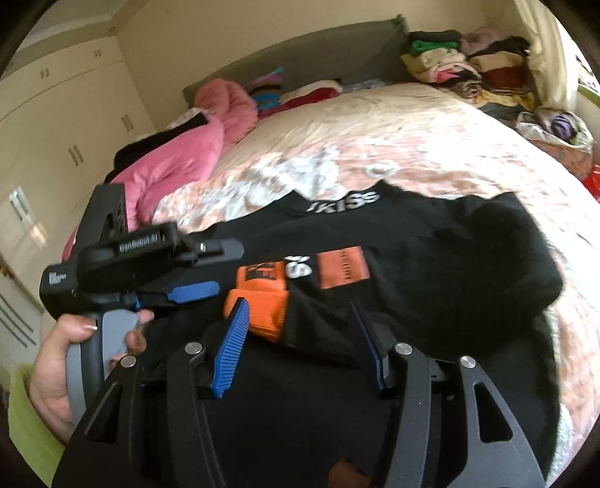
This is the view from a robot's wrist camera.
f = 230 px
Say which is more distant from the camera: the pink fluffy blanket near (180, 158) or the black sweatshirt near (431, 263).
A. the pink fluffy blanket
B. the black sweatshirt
A. the pink fluffy blanket
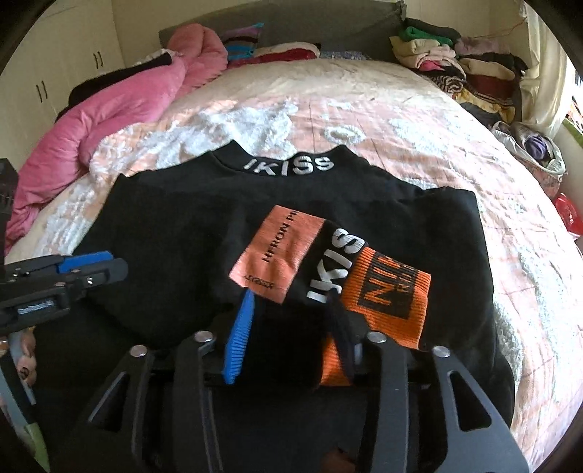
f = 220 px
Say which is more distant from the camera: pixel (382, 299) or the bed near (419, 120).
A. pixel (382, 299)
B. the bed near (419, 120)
B. the bed near (419, 120)
